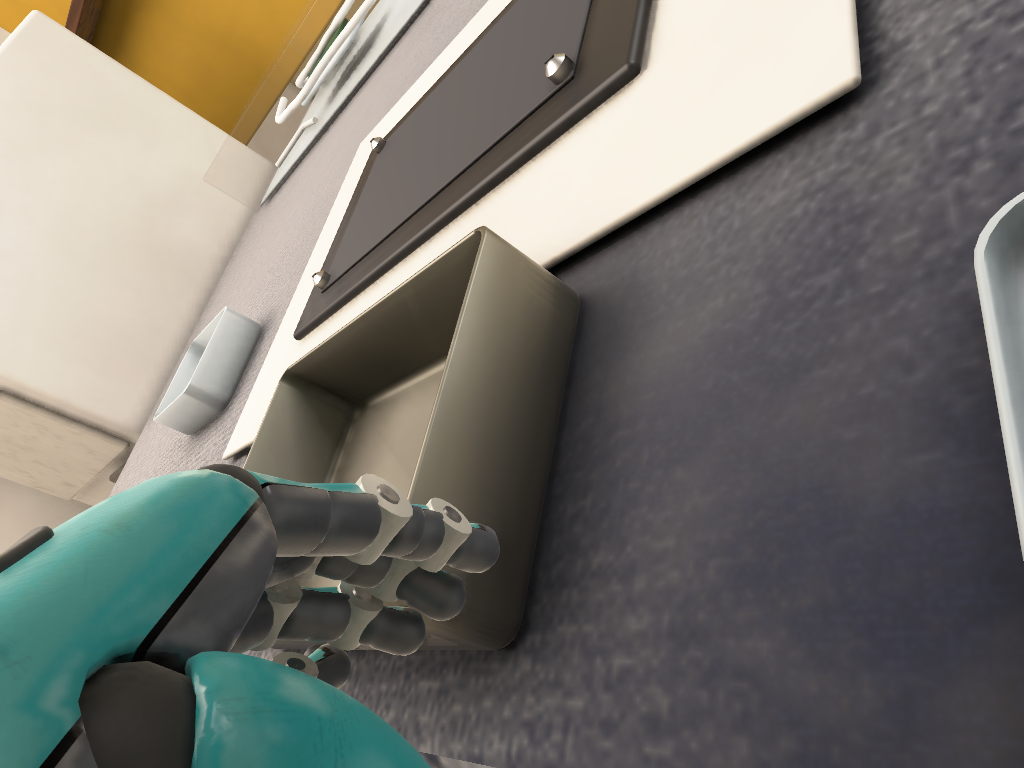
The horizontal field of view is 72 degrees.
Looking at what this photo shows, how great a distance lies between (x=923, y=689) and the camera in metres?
0.14

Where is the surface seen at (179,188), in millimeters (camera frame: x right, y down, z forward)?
(-765, -450, 1608)

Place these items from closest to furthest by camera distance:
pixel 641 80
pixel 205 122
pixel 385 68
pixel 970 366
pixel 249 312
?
pixel 970 366 < pixel 641 80 < pixel 249 312 < pixel 385 68 < pixel 205 122

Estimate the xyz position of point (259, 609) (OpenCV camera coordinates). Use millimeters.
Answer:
(-40, 36, 111)

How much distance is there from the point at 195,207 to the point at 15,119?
1.196 ft

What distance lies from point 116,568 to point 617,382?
0.22m

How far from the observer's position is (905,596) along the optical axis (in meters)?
0.15

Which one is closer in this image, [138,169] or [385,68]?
[385,68]

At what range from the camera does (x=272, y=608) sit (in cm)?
11.4

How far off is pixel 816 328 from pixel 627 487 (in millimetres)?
79

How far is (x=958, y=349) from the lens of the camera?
170mm

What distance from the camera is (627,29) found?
373 millimetres

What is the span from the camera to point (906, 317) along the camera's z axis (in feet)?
0.61

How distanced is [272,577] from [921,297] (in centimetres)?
17.2

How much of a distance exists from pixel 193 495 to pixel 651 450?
0.18 m

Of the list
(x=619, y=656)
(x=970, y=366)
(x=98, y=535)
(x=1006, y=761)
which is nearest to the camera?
(x=98, y=535)

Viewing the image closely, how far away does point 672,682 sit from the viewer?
0.19 m

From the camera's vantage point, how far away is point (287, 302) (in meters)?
0.85

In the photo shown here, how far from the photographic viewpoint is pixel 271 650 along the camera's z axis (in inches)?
15.99

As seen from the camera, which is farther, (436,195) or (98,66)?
(98,66)

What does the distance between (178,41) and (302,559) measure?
7.715ft

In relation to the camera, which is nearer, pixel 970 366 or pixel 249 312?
pixel 970 366

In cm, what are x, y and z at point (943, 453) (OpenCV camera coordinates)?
(9.9, 1.6, 16.1)
